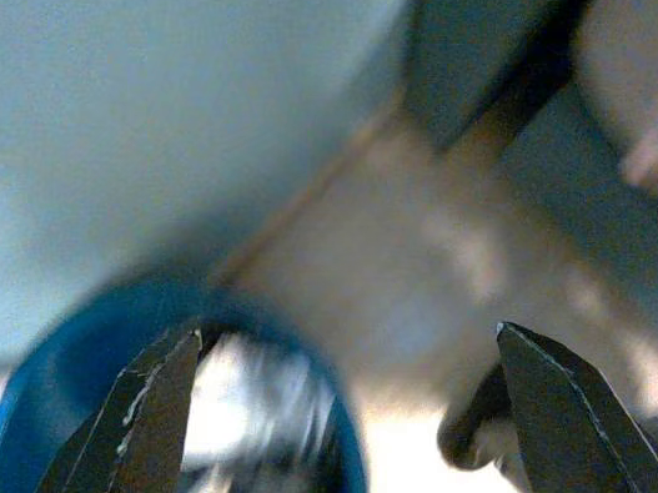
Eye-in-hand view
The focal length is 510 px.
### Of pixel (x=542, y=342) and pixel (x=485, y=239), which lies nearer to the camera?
pixel (x=542, y=342)

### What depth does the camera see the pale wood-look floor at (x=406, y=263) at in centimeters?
around 61.8 centimetres

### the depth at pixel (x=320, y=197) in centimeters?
around 60.7 centimetres

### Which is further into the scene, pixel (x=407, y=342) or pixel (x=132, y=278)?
pixel (x=407, y=342)

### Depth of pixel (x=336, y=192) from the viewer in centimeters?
around 62.0 centimetres

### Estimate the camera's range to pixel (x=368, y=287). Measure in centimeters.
around 61.4 centimetres

